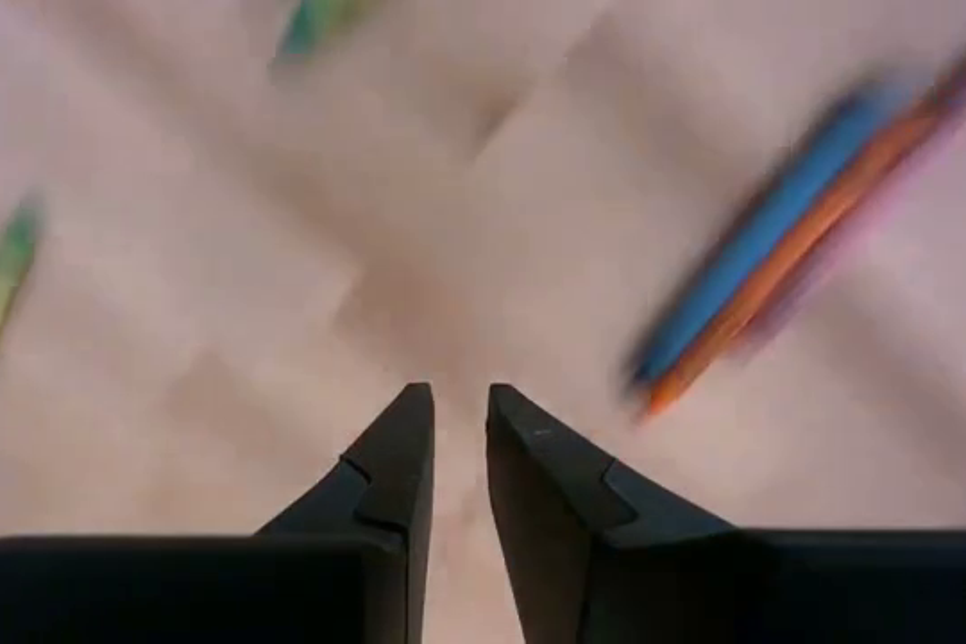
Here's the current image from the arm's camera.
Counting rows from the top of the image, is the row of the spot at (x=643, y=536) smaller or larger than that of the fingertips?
larger

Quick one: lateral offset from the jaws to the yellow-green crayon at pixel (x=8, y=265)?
left 12.0 centimeters

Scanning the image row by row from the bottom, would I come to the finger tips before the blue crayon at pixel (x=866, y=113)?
yes

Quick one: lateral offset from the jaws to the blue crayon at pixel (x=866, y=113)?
right 9.2 centimeters

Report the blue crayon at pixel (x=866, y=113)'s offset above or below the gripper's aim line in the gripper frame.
up 5.3 centimeters

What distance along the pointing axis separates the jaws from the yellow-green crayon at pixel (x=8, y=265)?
5.4 centimeters

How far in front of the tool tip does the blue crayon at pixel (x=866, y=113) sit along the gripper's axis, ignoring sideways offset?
4.2 centimeters

